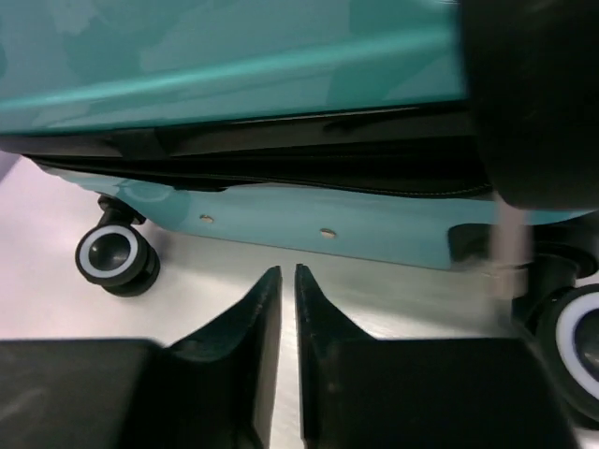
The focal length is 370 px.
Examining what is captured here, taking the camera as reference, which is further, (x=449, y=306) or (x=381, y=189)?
(x=449, y=306)

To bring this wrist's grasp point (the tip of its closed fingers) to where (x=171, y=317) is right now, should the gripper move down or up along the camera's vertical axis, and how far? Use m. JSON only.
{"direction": "down", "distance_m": 0.055}

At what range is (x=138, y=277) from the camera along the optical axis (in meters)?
0.313

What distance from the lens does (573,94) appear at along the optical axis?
0.067m

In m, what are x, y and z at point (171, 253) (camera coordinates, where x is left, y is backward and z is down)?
(0.119, -0.340, 0.024)

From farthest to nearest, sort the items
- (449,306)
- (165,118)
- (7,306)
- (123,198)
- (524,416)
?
(7,306) → (123,198) → (449,306) → (165,118) → (524,416)

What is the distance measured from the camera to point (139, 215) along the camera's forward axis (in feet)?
1.063

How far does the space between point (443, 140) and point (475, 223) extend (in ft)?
0.207

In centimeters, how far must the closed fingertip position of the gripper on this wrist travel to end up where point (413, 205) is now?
6.4

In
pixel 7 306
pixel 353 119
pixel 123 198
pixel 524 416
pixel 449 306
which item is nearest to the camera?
pixel 524 416

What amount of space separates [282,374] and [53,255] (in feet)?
1.125

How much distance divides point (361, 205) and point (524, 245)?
73 millimetres

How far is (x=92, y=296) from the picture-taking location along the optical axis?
0.358m

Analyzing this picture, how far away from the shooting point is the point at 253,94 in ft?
0.409

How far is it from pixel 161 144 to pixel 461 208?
0.133 metres

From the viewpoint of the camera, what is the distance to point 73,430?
3.4 centimetres

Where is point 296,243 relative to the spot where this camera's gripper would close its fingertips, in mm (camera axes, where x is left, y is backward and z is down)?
(-1, -120, -7)

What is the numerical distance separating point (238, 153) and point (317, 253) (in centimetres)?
12.3

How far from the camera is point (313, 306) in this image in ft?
0.330

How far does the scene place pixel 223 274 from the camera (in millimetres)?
300

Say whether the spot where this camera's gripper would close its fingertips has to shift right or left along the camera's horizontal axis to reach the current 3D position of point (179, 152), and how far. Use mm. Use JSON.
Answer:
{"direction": "left", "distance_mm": 50}

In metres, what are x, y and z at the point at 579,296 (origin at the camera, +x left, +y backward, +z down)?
(-0.118, -0.154, 0.029)

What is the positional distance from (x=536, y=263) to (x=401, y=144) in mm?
98

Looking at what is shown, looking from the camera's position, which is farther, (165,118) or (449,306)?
(449,306)

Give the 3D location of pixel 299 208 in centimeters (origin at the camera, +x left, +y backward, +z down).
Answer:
(0.1, -21.3, -1.1)

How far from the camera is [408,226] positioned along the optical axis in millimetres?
187

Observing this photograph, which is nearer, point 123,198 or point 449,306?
point 449,306
